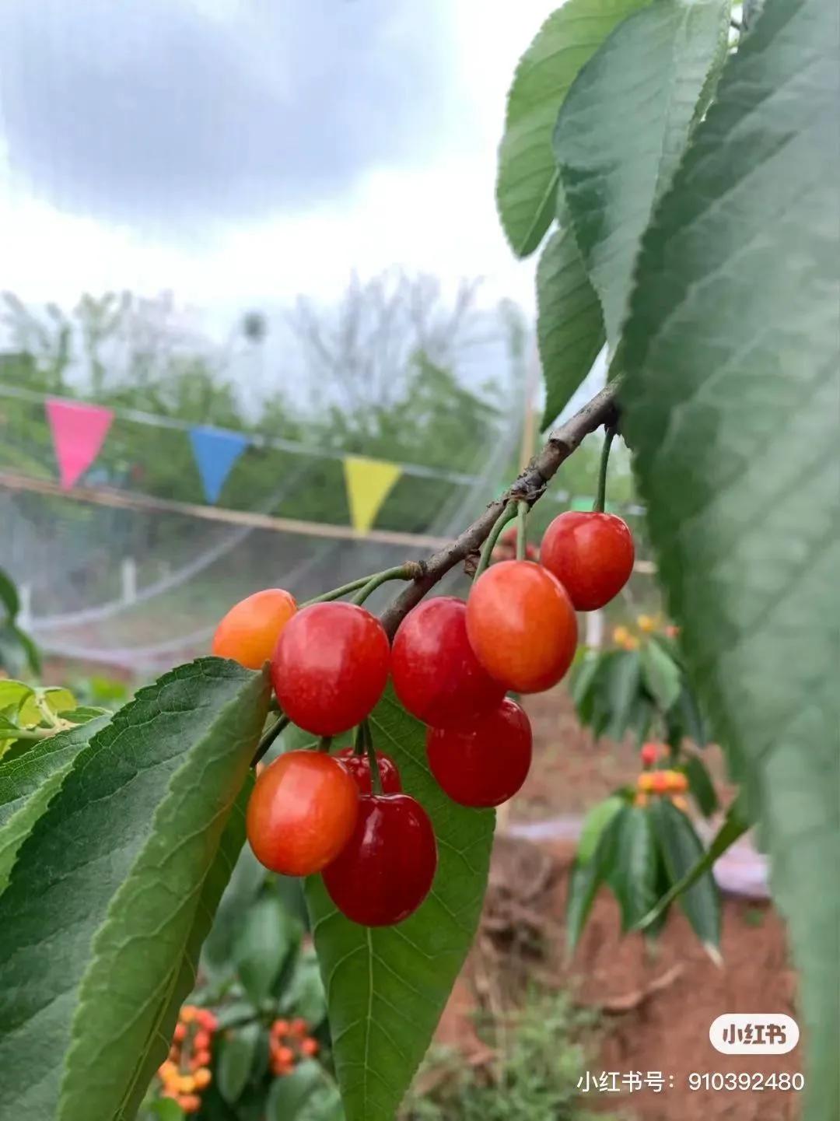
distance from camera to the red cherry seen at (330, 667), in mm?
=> About 211 millimetres.
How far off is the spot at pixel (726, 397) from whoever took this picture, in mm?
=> About 166 millimetres.
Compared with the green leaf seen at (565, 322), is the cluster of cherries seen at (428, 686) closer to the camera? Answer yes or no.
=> Yes.
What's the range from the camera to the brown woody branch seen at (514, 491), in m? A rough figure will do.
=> About 0.23 metres.
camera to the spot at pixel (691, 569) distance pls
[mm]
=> About 162 millimetres.
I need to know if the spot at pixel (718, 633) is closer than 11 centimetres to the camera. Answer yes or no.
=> No.
